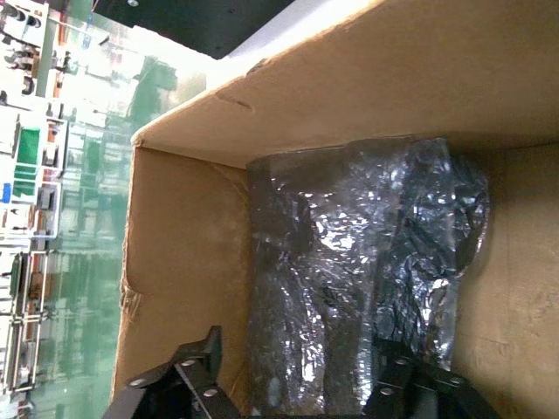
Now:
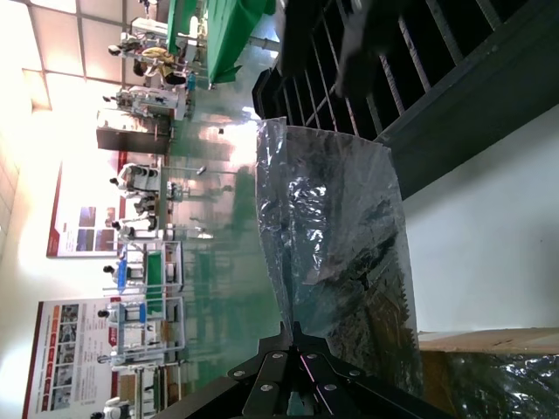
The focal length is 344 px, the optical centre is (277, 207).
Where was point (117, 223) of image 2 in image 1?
out of view
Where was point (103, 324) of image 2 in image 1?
out of view
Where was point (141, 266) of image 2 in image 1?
[10, 140]
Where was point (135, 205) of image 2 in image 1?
[6, 59]
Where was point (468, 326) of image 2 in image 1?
hidden
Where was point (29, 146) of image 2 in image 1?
out of view
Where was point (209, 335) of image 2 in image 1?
[85, 228]
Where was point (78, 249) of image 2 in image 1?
out of view
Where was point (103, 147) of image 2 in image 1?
out of view
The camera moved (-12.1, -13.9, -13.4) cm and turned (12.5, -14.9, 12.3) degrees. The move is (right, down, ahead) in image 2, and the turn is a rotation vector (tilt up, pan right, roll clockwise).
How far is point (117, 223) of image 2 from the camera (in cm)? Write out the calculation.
Same point in image 1: out of view, so can't triangulate
Depth ~ 638.9 cm
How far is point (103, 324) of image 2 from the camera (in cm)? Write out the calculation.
Same point in image 1: out of view, so can't triangulate
Depth ~ 634.3 cm
